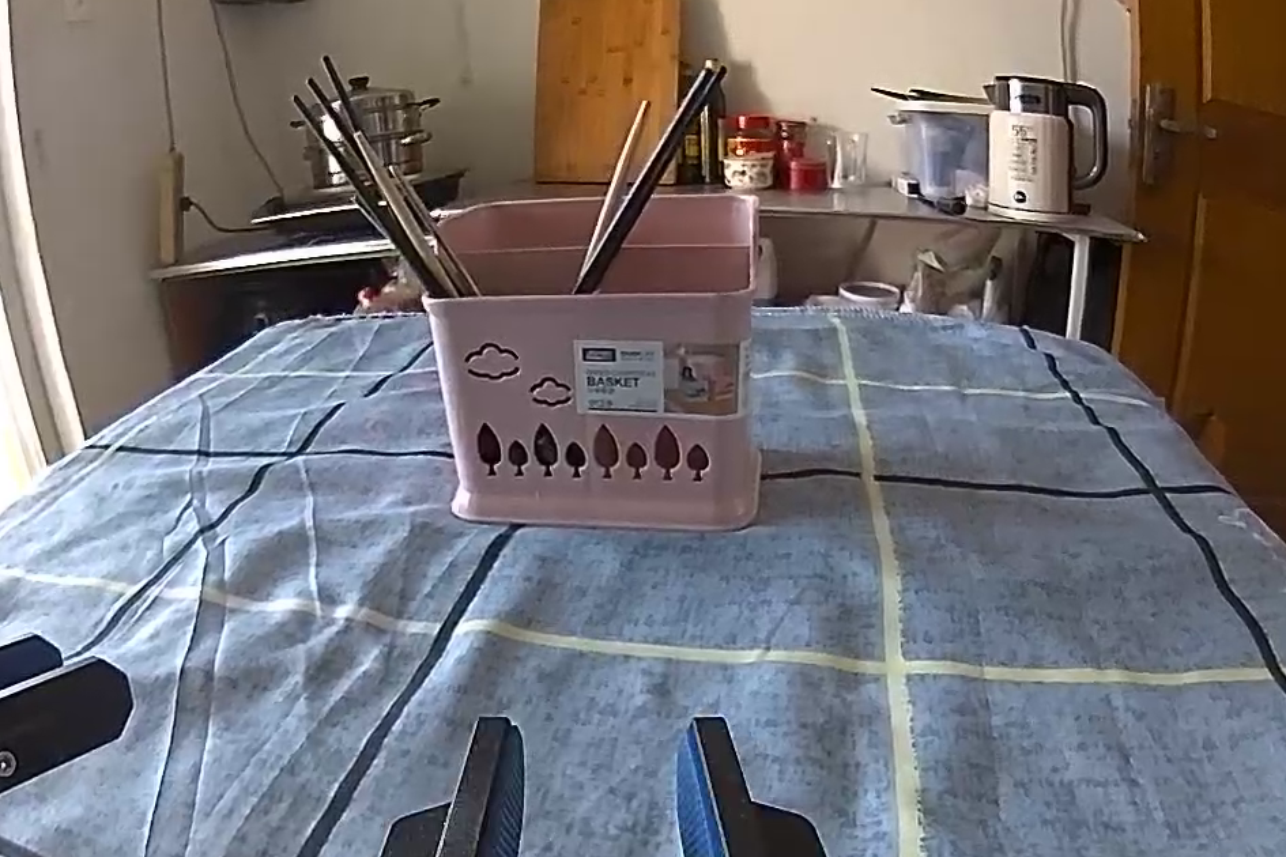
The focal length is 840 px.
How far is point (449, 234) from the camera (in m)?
0.386
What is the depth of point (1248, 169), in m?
1.043
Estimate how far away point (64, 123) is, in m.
1.195
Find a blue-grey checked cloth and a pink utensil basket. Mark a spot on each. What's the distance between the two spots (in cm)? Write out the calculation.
Blue-grey checked cloth: pixel (1048, 693), depth ≈ 25.8 cm
Pink utensil basket: pixel (610, 404), depth ≈ 36.7 cm
Offset in the image plane ≈ 18.8 cm
Depth offset = 36.7 - 25.8 = 10.9 cm
Straight-line distance = √(offset in the image plane² + depth offset²) = √(18.8² + 10.9²) = 21.7 cm
